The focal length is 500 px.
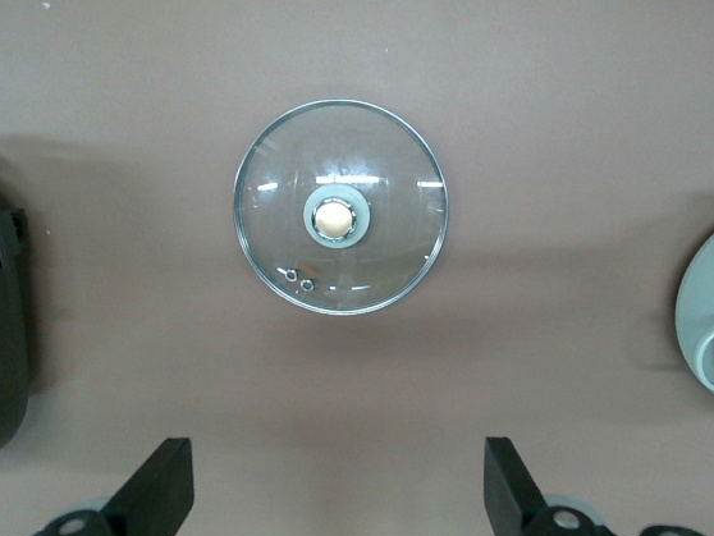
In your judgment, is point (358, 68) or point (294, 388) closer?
point (358, 68)

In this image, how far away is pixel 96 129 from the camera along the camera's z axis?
21.63 inches

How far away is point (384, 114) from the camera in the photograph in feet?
1.722

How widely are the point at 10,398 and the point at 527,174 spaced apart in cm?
62.2

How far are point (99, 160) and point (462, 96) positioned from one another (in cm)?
40.6

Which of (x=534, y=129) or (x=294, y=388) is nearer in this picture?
(x=534, y=129)

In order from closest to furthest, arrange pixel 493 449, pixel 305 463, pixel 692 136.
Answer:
pixel 493 449 < pixel 692 136 < pixel 305 463

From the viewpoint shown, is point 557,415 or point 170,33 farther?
point 557,415

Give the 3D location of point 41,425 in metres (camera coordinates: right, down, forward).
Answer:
(-0.403, 0.201, 0.642)

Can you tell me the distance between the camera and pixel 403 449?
616 mm

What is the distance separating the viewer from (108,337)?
1.993 ft

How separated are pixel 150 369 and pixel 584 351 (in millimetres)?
521

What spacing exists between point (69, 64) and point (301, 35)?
253mm

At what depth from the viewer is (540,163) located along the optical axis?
0.526 metres

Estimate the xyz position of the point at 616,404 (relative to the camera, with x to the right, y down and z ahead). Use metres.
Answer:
(0.311, 0.164, 0.584)

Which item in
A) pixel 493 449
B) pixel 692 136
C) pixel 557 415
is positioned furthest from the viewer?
pixel 557 415

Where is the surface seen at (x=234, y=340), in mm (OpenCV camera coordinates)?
(-146, 87, 597)

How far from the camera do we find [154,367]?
613 mm

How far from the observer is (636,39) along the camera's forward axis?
1.609ft

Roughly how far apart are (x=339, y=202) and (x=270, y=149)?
102 mm

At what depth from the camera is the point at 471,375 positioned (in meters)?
0.587

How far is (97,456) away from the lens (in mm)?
647

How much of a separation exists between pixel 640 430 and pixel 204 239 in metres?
0.567
